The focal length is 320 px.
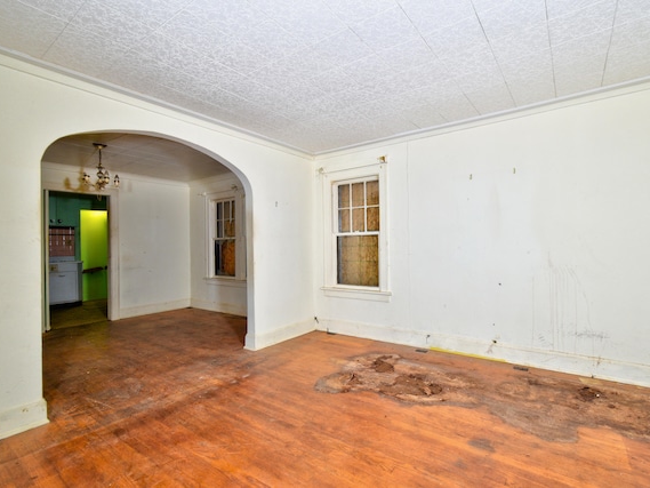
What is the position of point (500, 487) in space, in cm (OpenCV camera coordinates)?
(96, 132, 168)

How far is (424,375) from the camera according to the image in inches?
124

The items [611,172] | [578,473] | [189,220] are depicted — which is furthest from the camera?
[189,220]

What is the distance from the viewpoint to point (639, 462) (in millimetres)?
1831

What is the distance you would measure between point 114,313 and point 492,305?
6363 millimetres

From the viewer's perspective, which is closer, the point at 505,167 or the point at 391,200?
the point at 505,167

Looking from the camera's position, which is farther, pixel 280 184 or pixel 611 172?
pixel 280 184

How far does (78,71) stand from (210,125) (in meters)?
1.25

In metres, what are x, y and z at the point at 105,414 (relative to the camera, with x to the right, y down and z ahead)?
(-1.75, 1.37, 2.63)

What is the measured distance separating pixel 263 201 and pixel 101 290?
718cm

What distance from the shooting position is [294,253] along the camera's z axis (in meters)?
4.77

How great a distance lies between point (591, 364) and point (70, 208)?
10.6m

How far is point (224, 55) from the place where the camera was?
2376 millimetres

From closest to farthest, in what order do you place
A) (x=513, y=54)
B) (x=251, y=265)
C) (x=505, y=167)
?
(x=513, y=54), (x=505, y=167), (x=251, y=265)

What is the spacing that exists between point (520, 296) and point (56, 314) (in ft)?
27.7

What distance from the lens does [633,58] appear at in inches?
93.2

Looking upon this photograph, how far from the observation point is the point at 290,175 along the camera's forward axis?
15.5 feet

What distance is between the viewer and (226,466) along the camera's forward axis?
196cm

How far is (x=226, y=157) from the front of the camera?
3.88 meters

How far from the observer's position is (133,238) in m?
6.39

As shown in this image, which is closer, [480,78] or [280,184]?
[480,78]

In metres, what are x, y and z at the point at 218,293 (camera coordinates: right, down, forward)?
(-2.17, 1.01, 6.65)

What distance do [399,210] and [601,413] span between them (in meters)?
2.80
